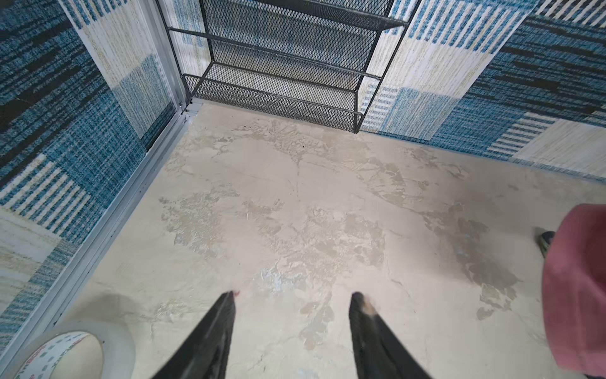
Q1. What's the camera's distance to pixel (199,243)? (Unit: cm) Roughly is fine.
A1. Approx. 34 cm.

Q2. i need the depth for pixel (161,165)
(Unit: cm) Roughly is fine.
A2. Approx. 41 cm.

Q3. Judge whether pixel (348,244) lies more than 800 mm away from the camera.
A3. No.

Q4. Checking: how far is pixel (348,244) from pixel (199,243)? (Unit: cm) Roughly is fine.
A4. Approx. 24 cm.

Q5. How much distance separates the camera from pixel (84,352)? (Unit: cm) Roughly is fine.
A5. Approx. 25 cm.

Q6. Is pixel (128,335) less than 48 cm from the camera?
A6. Yes.

